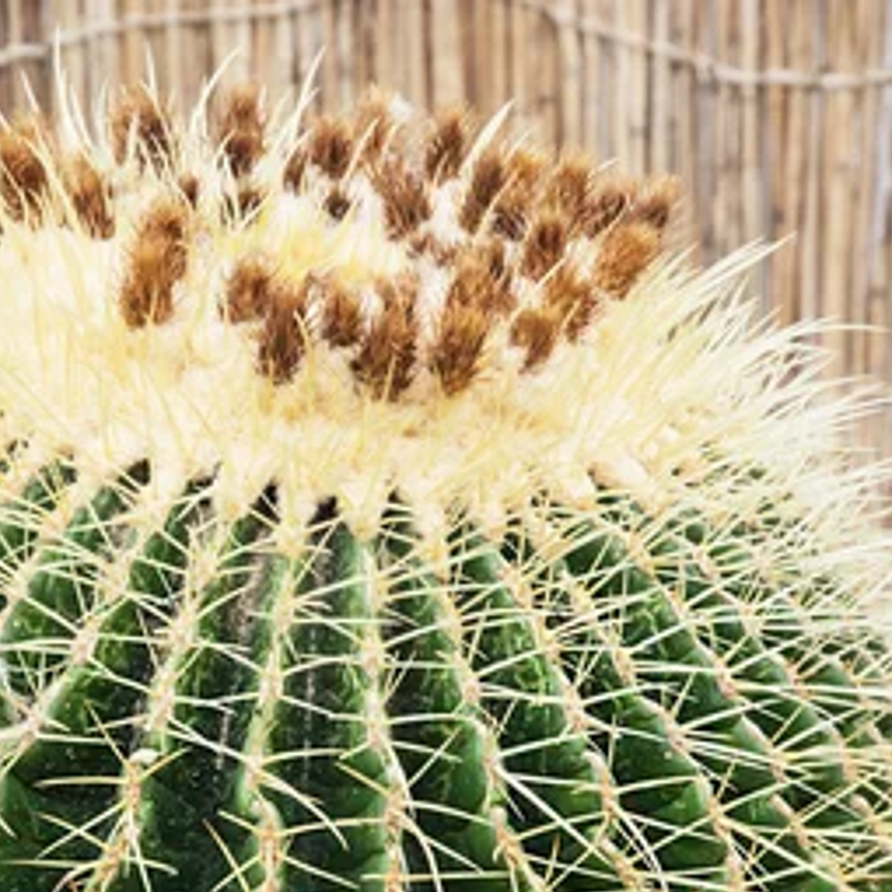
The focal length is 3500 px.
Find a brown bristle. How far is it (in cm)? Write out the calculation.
Location: (155, 264)
Edges: (141, 323), (173, 204)
Span in pixels = √((173 - 141)² + (323 - 204)²) = 123 px
True span ≈ 3.5 cm
Depth = focal length · true span / span in pixels = 3500 · 3.5 / 123 = 99.6 cm
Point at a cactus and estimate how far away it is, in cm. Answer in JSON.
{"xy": [257, 750], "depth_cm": 93.6}
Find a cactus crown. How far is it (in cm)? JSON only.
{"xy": [302, 309], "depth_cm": 97.5}
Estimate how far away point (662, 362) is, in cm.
105.1
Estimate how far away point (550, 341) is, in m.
0.997
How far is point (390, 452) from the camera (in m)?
0.982
